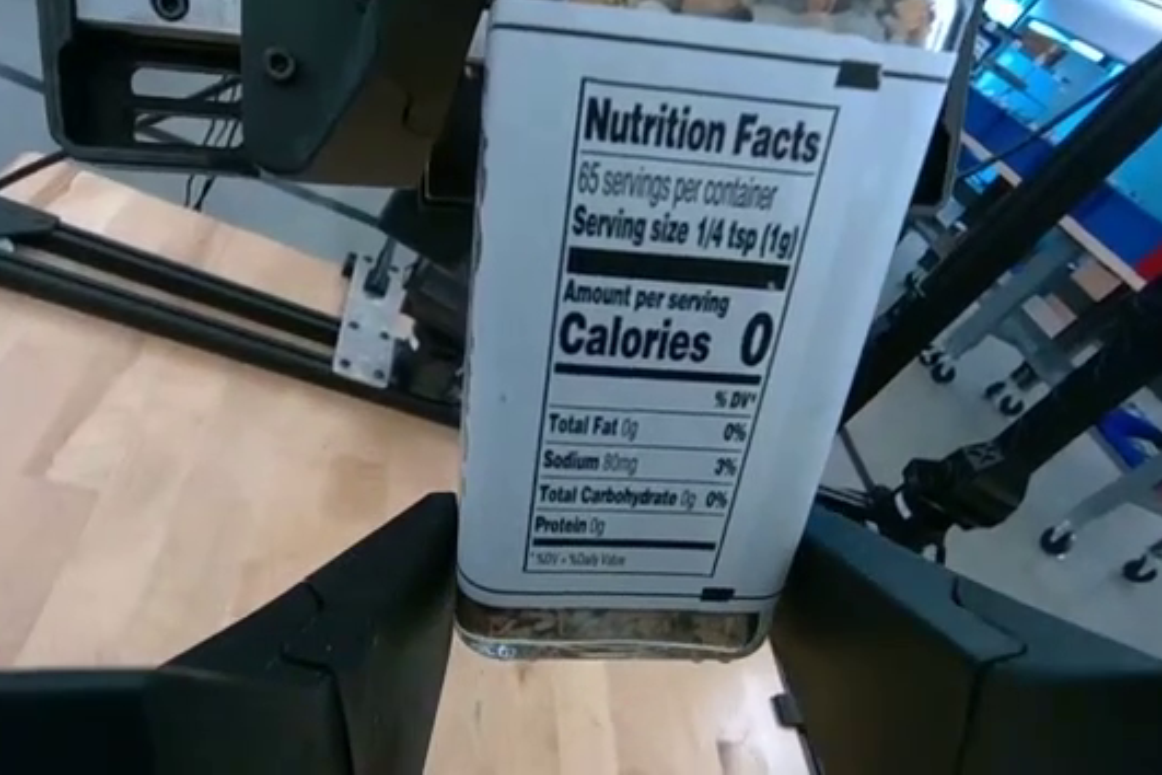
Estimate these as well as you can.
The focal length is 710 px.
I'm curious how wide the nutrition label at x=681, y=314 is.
~2.4 centimeters
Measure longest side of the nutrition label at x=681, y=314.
~5.5 centimeters
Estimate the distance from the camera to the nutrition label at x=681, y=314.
~7.4 centimeters
